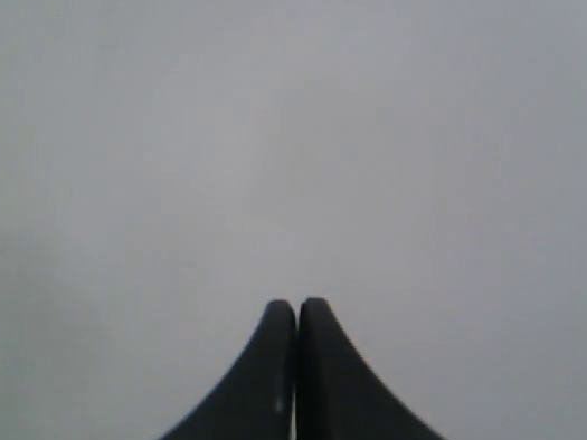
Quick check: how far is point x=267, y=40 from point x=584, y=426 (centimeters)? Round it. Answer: 58 cm
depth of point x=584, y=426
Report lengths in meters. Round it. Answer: 0.64 m
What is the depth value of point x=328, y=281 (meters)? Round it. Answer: 0.67 m
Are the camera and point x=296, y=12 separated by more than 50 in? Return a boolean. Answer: false
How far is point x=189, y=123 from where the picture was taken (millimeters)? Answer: 678 mm
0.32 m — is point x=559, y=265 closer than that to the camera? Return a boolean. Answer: false
